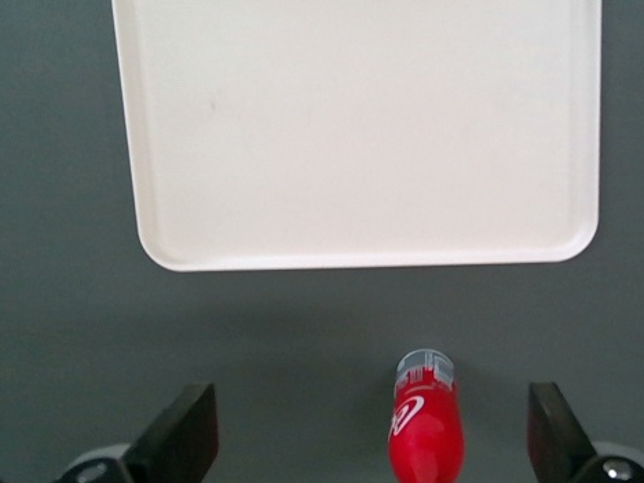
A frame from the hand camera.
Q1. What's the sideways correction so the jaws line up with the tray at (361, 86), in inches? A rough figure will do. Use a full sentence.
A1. In the left-right direction, the tray at (361, 86) is displaced from the claw by 1 inch left.

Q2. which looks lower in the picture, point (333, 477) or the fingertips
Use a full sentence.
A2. In the picture, point (333, 477) appears lower than the fingertips.

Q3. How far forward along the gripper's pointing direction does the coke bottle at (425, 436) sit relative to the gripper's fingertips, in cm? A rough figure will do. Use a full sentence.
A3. Along where the gripper points, the separation between its tips and the coke bottle at (425, 436) is 17 centimeters.

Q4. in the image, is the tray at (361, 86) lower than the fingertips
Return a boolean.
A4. False.

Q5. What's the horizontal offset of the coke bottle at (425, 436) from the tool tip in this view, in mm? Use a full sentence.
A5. In the left-right direction, the coke bottle at (425, 436) is displaced from the claw by 25 millimeters right.

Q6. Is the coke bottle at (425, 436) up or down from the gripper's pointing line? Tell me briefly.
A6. It's down.

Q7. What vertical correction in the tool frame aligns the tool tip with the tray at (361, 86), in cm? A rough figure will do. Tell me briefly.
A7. Move 12 centimeters up.

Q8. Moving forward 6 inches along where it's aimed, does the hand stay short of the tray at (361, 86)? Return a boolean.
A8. true

